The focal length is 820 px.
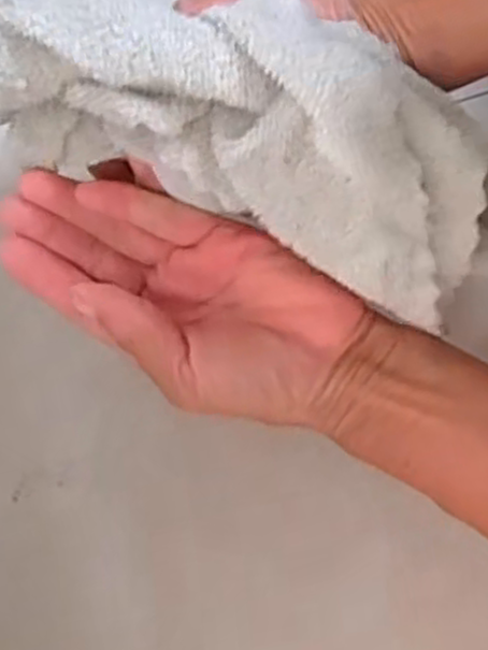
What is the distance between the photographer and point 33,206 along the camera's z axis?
12.57 inches

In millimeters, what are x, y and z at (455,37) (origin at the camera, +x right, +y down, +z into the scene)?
(87, -119, 334)

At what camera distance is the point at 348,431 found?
324 mm

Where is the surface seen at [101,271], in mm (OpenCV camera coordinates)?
(-59, -22, 337)

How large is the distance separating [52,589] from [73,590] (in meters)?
0.011

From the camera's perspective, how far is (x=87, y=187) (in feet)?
1.037

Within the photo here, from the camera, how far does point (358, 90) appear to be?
10.54 inches

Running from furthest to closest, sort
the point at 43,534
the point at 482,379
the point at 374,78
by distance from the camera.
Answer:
the point at 43,534, the point at 482,379, the point at 374,78

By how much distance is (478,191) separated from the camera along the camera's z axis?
11.50 inches

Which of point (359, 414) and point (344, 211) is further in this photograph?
point (359, 414)

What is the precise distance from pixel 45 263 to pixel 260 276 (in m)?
0.087

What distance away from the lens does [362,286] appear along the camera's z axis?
307 mm

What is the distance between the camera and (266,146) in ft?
0.923

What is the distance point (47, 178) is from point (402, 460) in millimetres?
173

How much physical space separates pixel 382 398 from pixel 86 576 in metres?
0.187

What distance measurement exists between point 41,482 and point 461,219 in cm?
24.9

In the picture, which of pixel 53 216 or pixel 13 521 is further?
pixel 13 521

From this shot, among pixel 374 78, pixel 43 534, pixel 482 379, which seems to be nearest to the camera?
pixel 374 78

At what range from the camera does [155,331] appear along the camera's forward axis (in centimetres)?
31.5

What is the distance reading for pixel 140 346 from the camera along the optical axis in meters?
0.317

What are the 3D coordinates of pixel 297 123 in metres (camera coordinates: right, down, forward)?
(0.018, -0.069, 0.277)

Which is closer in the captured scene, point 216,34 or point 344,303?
point 216,34

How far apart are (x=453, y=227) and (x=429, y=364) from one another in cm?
5.5
